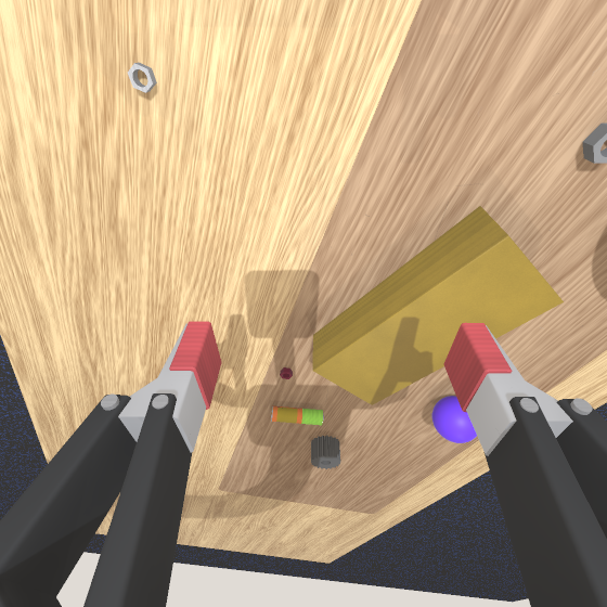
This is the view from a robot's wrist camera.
### How far back from the lens is the gear at pixel (325, 452)? (in millimeters) Use a full sentence.
The camera depth at the gear at pixel (325, 452) is 341 mm.

### How far back from the lens is the battery at pixel (297, 415)? (in millimeters) Use a full sentence.
The camera depth at the battery at pixel (297, 415) is 309 mm.

### How far back from the lens is the nut at pixel (136, 80)? (in millimeters) Use a full sentence.
The camera depth at the nut at pixel (136, 80) is 147 mm.

### How far back from the lens is the ball at pixel (452, 421)? (in millimeters) Use a full sentence.
The camera depth at the ball at pixel (452, 421) is 272 mm.

### How far back from the lens is the surface at (382, 192)? (in millimeters) Use a full sentence.
The camera depth at the surface at (382, 192) is 180 mm.

